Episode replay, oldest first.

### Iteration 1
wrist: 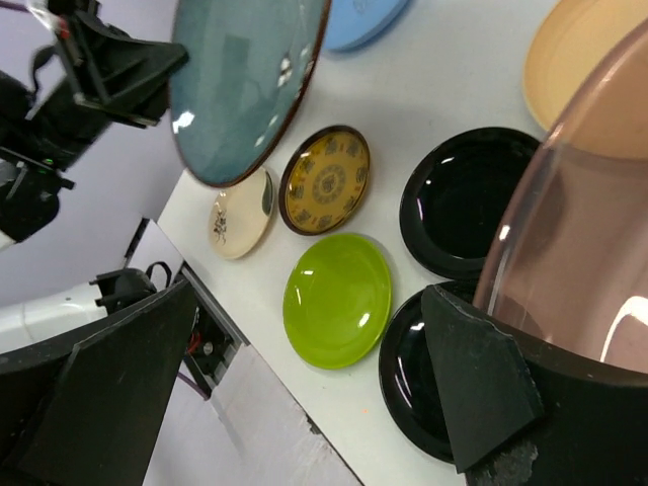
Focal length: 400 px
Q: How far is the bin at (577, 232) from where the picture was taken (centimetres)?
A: 31.9 centimetres
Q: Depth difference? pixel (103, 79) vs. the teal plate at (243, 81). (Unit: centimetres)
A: 5.8 centimetres

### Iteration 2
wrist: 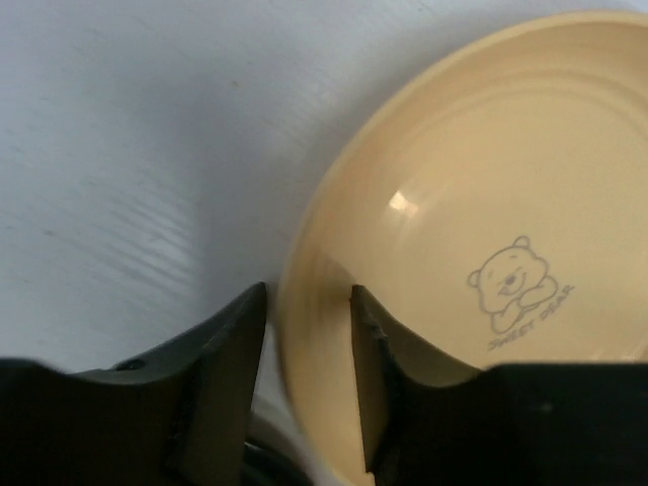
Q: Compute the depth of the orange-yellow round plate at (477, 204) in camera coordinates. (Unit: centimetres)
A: 14.6 centimetres
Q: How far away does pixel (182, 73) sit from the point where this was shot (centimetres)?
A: 12.3 centimetres

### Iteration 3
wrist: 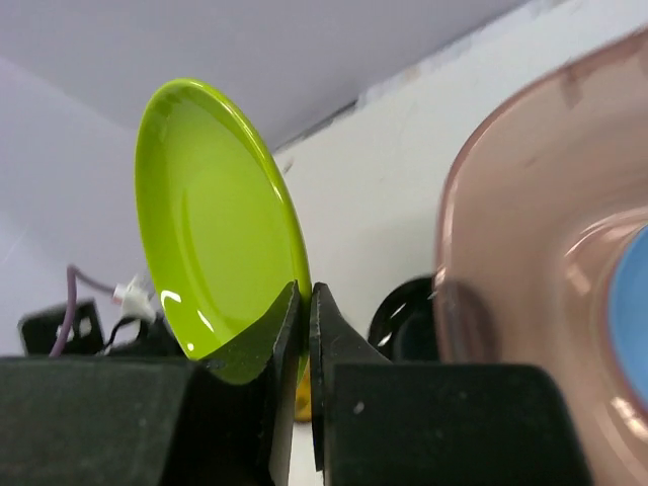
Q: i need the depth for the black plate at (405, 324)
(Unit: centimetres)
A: 44.7 centimetres
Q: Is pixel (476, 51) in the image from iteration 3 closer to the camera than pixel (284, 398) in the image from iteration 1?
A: No
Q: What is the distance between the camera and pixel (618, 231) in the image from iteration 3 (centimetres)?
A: 34.1 centimetres
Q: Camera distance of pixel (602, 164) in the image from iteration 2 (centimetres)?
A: 14.8 centimetres
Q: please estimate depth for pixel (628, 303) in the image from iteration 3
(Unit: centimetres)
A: 27.7 centimetres
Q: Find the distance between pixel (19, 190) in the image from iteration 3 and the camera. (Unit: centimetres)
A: 71.3 centimetres
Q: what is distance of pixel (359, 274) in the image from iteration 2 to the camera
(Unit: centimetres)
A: 14.7 centimetres
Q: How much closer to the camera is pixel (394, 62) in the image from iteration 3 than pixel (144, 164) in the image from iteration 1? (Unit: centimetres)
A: 13.7 centimetres
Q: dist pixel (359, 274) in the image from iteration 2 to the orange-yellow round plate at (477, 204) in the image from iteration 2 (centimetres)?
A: 5.1 centimetres
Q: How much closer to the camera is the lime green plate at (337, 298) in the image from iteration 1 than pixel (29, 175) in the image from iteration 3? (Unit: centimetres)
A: 27.4 centimetres
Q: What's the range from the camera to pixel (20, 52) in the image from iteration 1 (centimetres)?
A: 60.8 centimetres
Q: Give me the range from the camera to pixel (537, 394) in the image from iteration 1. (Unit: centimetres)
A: 7.3 centimetres
